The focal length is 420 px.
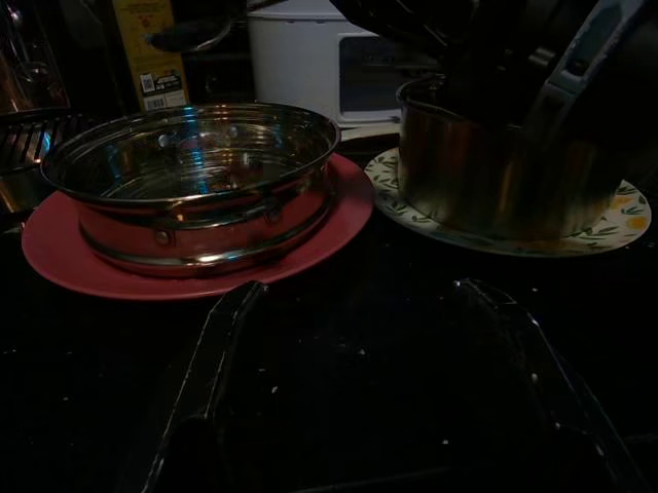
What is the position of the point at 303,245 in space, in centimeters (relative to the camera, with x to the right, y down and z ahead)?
(-1.6, 0.1, 23.0)

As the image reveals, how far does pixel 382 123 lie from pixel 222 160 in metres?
0.179

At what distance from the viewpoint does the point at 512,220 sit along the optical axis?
0.791 feet

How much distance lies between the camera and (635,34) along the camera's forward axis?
12.3 cm

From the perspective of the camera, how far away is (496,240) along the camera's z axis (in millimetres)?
247

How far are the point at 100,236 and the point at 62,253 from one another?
0.093 feet

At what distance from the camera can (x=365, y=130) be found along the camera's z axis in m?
0.398

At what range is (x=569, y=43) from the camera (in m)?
0.136

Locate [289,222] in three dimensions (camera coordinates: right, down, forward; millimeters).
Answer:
(-23, -11, 222)

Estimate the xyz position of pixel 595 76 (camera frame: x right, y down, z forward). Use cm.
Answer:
(8.3, -5.2, 13.1)

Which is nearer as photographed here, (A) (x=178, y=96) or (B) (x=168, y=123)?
(B) (x=168, y=123)

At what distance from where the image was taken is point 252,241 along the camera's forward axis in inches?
8.33

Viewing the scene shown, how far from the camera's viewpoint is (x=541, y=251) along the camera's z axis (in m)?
0.236

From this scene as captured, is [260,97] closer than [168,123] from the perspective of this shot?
No

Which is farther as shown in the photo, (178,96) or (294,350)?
(178,96)

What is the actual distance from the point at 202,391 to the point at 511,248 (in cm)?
21.2

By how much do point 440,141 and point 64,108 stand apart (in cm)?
33.4

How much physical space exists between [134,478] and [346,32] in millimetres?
388

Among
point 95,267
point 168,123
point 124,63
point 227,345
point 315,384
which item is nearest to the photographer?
point 227,345

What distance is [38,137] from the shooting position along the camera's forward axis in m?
0.350

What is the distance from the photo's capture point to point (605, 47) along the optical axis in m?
0.127

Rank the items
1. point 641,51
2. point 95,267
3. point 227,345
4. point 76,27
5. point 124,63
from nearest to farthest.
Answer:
point 227,345 < point 641,51 < point 95,267 < point 76,27 < point 124,63

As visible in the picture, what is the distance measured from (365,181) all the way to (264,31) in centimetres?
22.6
